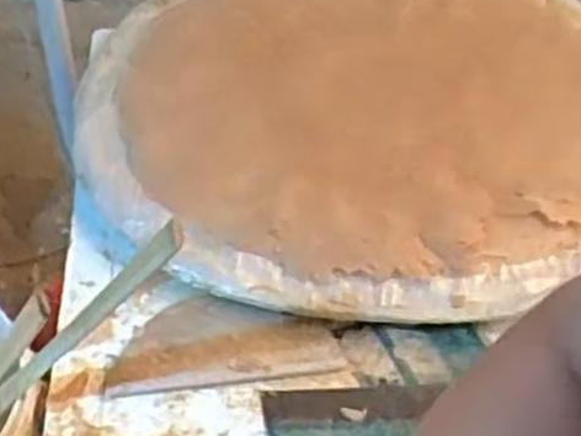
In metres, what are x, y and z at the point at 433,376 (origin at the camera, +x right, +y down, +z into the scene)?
(0.129, 0.142, 0.817)

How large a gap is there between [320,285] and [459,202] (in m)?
0.174

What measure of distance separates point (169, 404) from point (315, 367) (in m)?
0.135

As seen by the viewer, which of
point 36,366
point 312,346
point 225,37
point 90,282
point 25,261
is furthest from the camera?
point 25,261

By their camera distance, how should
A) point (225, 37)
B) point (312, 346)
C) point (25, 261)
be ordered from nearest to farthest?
1. point (312, 346)
2. point (225, 37)
3. point (25, 261)

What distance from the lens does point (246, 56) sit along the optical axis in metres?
1.147

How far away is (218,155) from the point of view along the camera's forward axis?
1003mm

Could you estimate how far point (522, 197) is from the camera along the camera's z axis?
91.9 cm

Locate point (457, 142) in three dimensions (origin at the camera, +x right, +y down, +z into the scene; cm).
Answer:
(18.5, -8.4, 101.0)

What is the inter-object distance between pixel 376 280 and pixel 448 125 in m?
0.256

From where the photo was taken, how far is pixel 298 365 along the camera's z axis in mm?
825

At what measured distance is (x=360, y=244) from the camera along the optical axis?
88.8 centimetres

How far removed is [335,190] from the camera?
956mm

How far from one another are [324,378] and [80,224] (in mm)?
316

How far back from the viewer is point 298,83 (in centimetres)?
112.9

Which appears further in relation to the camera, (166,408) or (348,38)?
(348,38)

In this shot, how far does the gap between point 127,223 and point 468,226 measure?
13.52 inches

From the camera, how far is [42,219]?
75.16 inches

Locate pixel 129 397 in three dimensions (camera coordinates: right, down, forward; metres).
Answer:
(-0.142, 0.159, 0.801)

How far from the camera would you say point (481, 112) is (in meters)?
1.044

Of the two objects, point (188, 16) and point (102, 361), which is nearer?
point (102, 361)

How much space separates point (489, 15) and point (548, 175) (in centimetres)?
31.0
